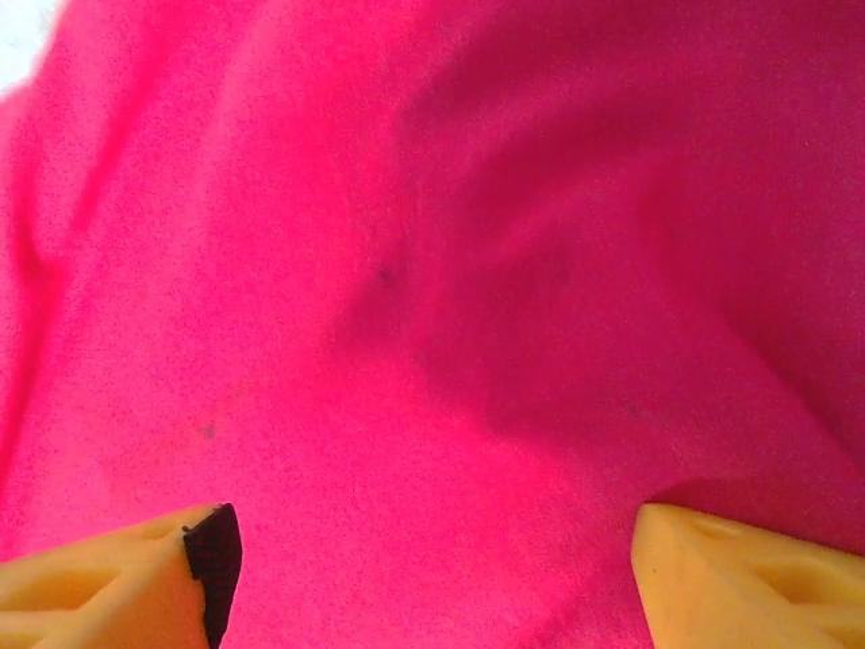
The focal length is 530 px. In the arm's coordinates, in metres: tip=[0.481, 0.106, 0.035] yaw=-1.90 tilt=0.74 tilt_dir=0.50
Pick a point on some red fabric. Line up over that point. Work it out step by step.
Red fabric: at (437, 284)
Spot straight below the gripper: (483, 506)
Error right in the picture ≈ -0.008 m
Error up in the picture ≈ 0.045 m
Picture right, in the arm's axes = (cos(yaw), sin(yaw)) = (cos(-1.90), sin(-1.90)) = (-0.323, -0.946)
Picture up, in the arm's axes = (-sin(yaw), cos(yaw)) = (0.946, -0.323)
Move = error right * picture right + error up * picture up = -0.008 * (-0.323, -0.946) + 0.045 * (0.946, -0.323) = (0.045, -0.007) m
New position = tip + move = (0.481, 0.106) + (0.045, -0.007) = (0.526, 0.099) m
Length of the move = sqrt(0.045^2 + (-0.007)^2) = 0.046 m
Lined up to begin with (within 0.02 m)? 0.046 >= 0.02, so no
